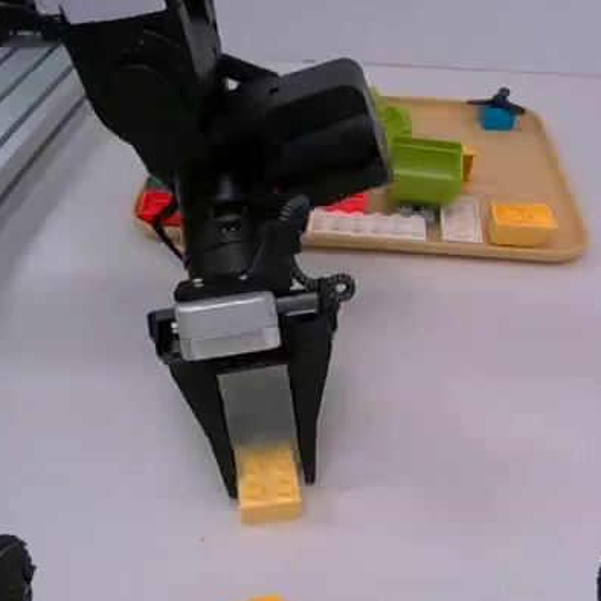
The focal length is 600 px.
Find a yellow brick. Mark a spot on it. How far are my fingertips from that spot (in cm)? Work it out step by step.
Where the fingertips would meet: pixel (320, 566), depth ≈ 9.5 cm
Yellow brick: pixel (522, 224), depth ≈ 47.3 cm
Ahead = object depth - fingertip depth = 47.3 - 9.5 = 37.8 cm
Right of the fingertips ≈ 16.3 cm
Down from the fingertips ≈ -13.2 cm
Total distance = √(ahead² + right² + down²) = √(37.8² + 16.3² + (-13.2)²) = 43.2 cm
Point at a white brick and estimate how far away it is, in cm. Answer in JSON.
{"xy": [368, 228], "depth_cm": 48.5}
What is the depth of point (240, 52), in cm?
76.1
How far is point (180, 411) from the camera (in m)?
0.371
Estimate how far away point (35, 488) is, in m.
0.333
